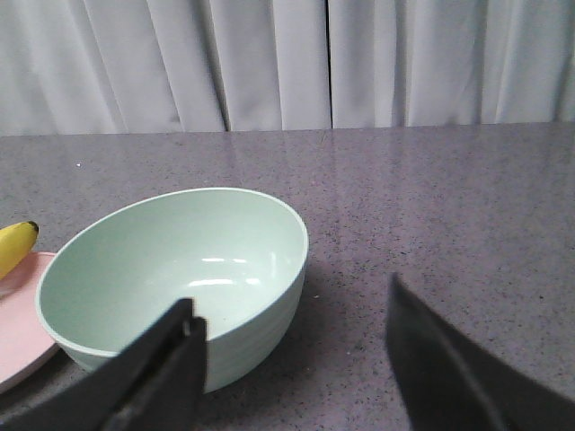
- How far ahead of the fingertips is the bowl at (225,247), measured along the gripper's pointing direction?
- 0.291 meters
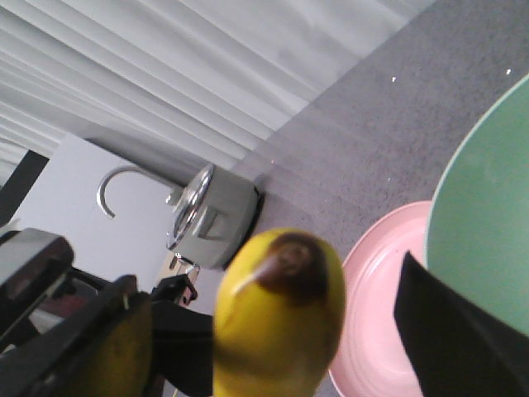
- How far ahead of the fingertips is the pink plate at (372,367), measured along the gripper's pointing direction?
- 0.202 meters
